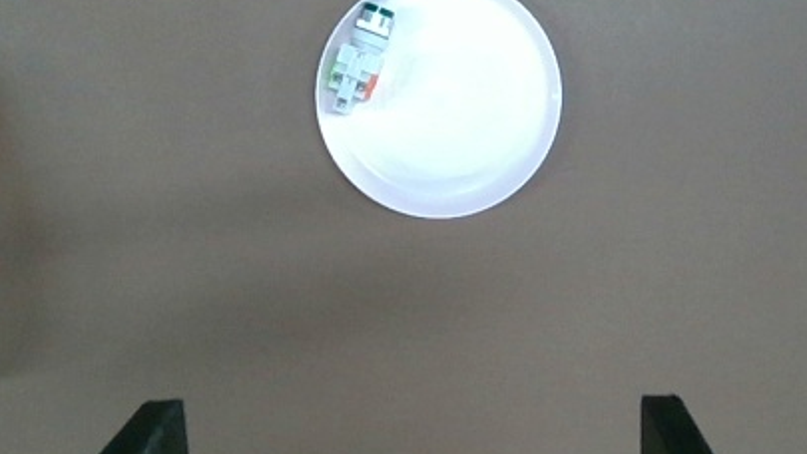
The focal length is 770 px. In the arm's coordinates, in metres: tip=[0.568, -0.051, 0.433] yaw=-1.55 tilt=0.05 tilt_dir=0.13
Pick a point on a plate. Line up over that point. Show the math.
Plate: at (453, 130)
Spot straight below the gripper: (449, 173)
Gap right in the picture ≈ 0.004 m
Gap up in the picture ≈ 0.034 m
Picture right, in the arm's axes = (cos(yaw), sin(yaw)) = (cos(-1.55), sin(-1.55)) = (0.021, -1.000)
Picture up, in the arm's axes = (-sin(yaw), cos(yaw)) = (1.000, 0.021)
Move = gap right · picture right + gap up · picture up = 0.004 · (0.021, -1.000) + 0.034 · (1.000, 0.021) = (0.034, -0.003) m
Target = tip + move = (0.568, -0.051) + (0.034, -0.003) = (0.602, -0.054) m
Distance to move = √(0.034² + (-0.003)²) = 0.034 m
Lined up before moving (within 0.02 m)? 0.034 ≥ 0.02, so no
